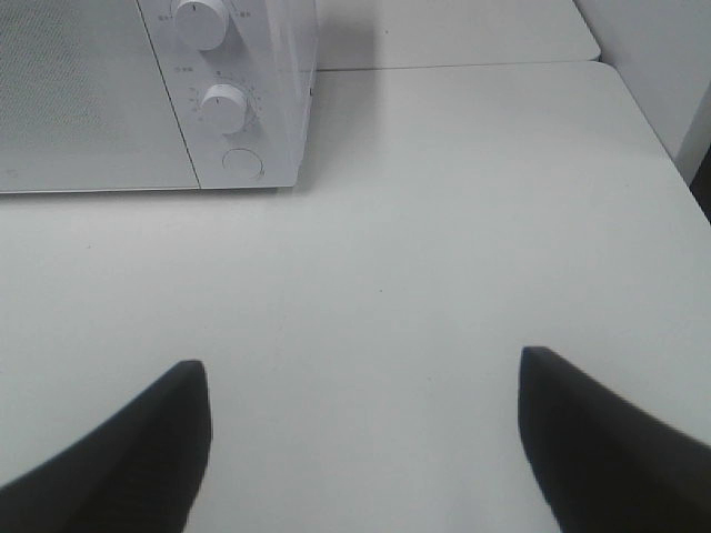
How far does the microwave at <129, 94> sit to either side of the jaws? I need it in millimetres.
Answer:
left by 174
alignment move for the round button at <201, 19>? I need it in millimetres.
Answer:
left by 101 and up by 81
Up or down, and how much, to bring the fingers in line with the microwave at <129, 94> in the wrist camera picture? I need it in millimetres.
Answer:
up by 25
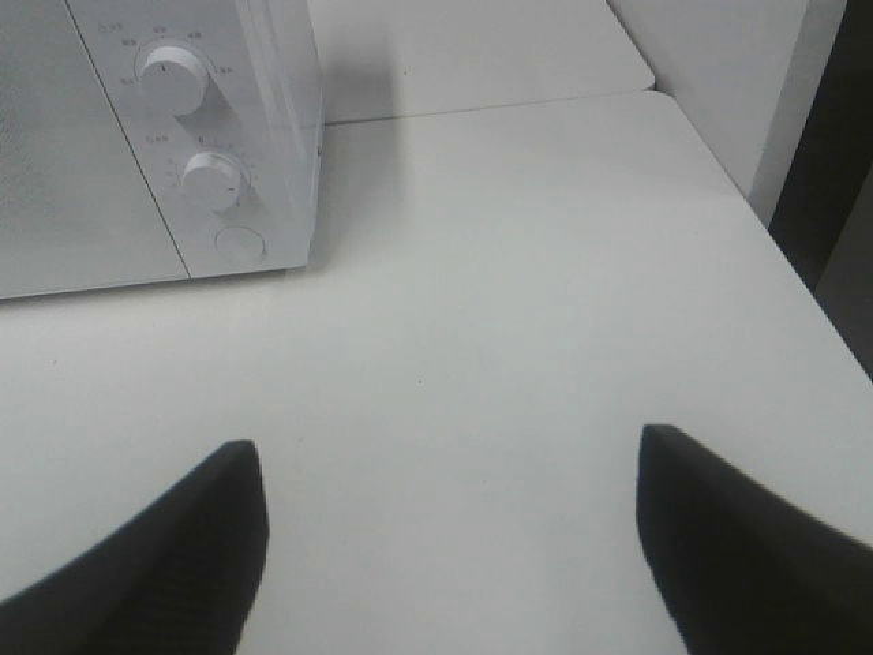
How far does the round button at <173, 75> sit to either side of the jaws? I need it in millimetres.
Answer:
left by 141
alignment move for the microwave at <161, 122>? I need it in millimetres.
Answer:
left by 161 and up by 25
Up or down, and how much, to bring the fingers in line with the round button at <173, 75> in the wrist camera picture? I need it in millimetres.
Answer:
up by 54
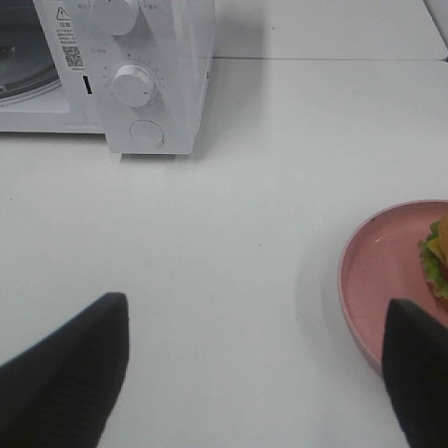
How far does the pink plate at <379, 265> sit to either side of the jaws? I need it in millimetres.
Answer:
right by 111
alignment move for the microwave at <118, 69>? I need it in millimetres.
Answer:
left by 122 and up by 37
